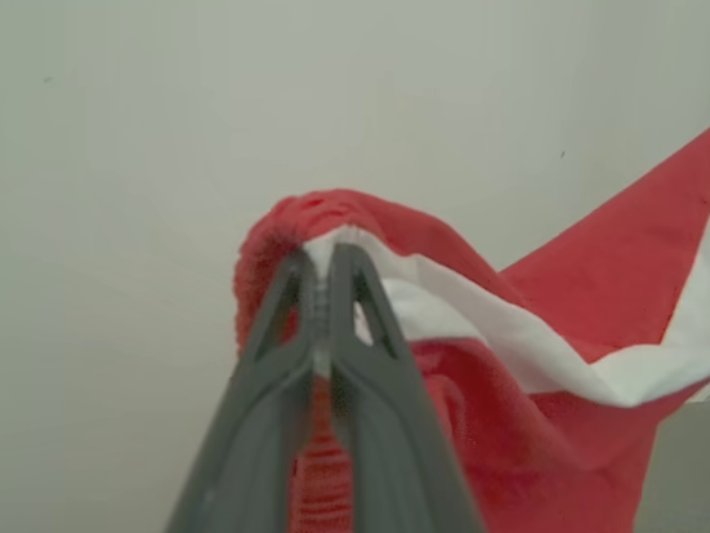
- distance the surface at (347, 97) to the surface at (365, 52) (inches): 0.9
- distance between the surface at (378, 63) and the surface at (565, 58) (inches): 7.4
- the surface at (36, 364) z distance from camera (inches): 8.4
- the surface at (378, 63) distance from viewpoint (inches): 11.6
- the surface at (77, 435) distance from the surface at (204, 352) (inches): 2.3
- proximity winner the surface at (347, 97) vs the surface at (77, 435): surface at (77, 435)
